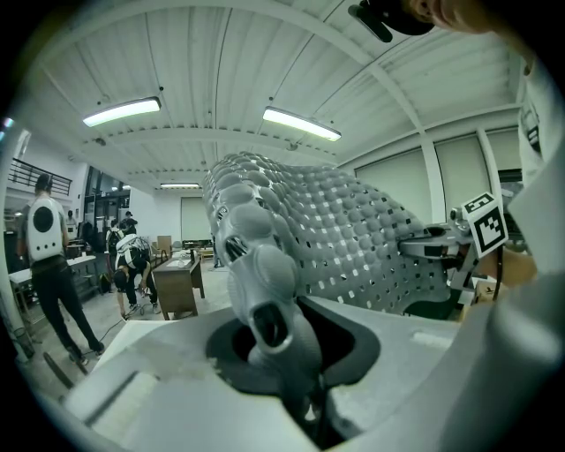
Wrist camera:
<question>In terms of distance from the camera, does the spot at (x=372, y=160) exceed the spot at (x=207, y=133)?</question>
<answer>yes</answer>
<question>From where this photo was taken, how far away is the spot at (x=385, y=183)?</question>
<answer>2.17 m</answer>
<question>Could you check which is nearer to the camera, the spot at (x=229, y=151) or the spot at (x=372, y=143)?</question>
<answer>the spot at (x=372, y=143)</answer>
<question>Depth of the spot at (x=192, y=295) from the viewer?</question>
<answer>1.31 m</answer>
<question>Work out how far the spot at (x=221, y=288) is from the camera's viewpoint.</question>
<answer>2.39 m</answer>
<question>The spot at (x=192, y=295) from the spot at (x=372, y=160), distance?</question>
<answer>3.75 m</answer>
